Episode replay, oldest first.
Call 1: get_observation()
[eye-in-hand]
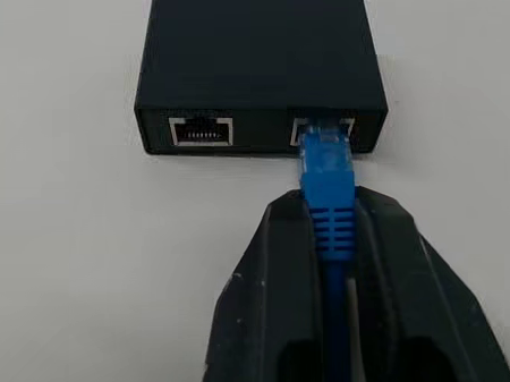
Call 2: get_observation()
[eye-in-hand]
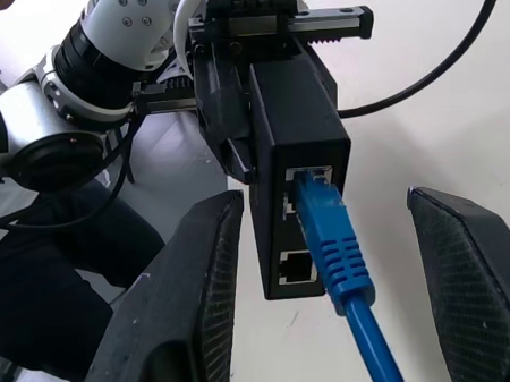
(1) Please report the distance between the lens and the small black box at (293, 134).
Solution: Around 108 millimetres.
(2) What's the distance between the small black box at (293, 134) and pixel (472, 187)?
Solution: Around 188 millimetres.
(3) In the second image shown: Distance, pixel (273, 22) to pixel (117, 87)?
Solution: Around 153 millimetres.
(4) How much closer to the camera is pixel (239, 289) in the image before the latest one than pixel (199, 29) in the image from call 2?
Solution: 90 millimetres.
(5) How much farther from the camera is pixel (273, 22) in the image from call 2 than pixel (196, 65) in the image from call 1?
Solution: 51 millimetres.
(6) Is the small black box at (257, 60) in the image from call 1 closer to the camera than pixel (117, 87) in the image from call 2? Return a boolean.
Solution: True
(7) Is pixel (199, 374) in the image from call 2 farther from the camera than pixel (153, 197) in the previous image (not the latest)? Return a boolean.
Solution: False
